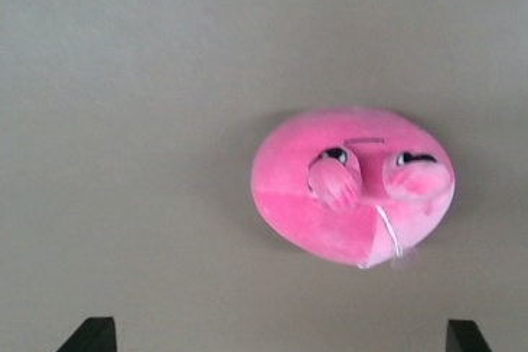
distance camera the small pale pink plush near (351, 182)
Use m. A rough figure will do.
Looks like 0.42 meters.
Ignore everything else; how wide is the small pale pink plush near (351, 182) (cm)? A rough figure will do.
Something like 17 centimeters.
